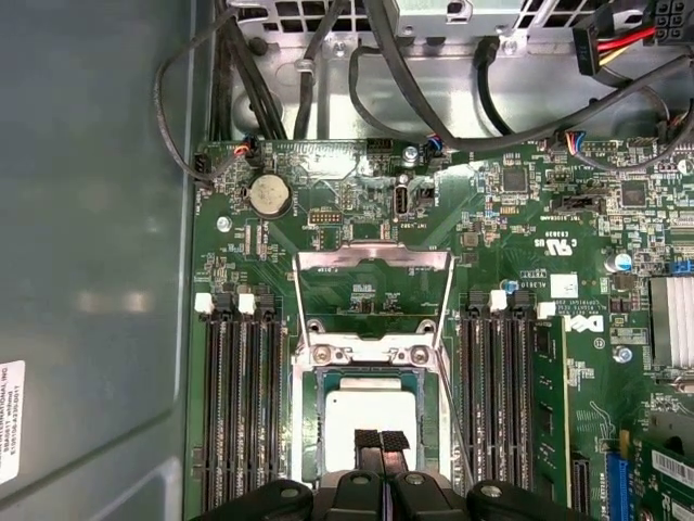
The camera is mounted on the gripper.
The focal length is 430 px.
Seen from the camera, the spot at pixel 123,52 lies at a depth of 159 mm.
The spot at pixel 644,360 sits 203 mm from the camera.
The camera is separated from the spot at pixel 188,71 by 214 mm.
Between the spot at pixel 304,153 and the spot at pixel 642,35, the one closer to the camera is the spot at pixel 642,35.
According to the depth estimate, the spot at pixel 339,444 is 198 mm from the camera.
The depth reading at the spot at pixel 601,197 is 211 mm.
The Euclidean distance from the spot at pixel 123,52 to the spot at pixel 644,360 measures 263 mm.
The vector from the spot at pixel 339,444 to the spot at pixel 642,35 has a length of 213 mm.
